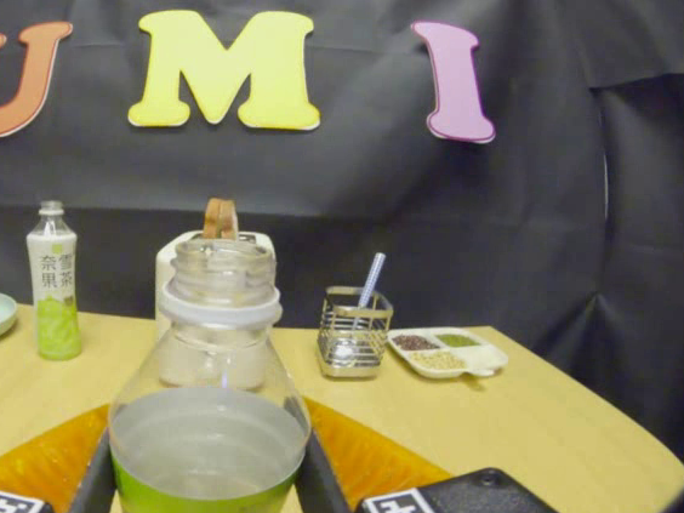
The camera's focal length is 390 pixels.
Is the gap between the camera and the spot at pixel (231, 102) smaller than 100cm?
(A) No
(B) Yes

B

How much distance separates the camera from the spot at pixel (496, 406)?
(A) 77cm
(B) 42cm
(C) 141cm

B

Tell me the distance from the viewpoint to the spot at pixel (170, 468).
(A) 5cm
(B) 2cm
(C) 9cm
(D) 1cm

C

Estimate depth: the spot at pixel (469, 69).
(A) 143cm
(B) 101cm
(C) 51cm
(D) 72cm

D

